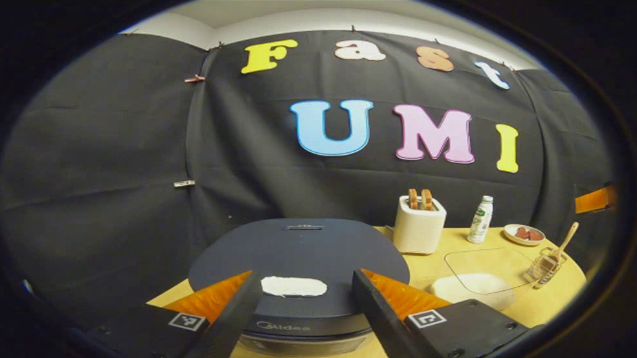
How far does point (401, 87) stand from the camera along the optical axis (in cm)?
75.1

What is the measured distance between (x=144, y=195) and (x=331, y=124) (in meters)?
0.870

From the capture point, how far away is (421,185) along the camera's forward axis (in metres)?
0.761

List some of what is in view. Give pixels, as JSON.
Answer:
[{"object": "rice cooker", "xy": [304, 254]}]

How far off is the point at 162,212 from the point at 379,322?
39.30 inches

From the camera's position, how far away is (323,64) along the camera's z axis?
2.605 feet

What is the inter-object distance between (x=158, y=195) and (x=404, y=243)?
0.999 m

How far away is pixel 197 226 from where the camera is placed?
0.930 metres

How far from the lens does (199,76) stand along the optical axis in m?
0.845

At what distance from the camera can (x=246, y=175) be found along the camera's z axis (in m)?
0.868

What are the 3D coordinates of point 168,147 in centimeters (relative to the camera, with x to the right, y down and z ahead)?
(-68.9, -19.0, 76.7)

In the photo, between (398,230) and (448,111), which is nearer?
(398,230)

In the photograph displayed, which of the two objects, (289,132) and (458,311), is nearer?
(458,311)

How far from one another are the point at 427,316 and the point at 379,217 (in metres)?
0.775

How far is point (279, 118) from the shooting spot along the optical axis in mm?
829

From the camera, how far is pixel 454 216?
0.720 m

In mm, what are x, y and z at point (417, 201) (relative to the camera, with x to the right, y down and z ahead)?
(305, 68, 574)
